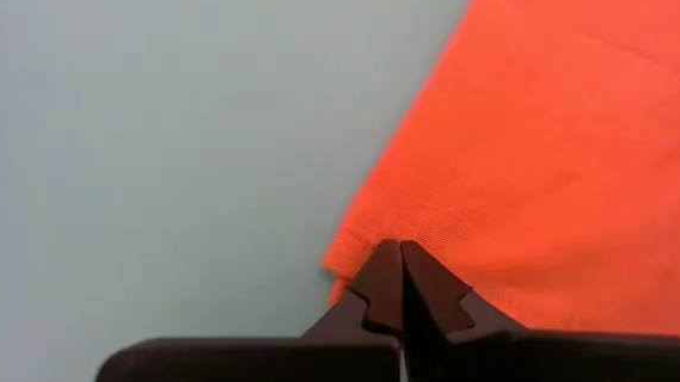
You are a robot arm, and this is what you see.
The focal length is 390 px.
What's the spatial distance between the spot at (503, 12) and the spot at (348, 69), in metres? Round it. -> 0.06 m
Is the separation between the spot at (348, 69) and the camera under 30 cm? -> yep
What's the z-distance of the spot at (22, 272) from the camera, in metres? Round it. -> 0.12 m
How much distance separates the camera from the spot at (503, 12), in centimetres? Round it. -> 15 cm
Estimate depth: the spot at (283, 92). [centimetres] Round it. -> 14 cm
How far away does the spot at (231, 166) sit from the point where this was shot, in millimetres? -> 128 mm
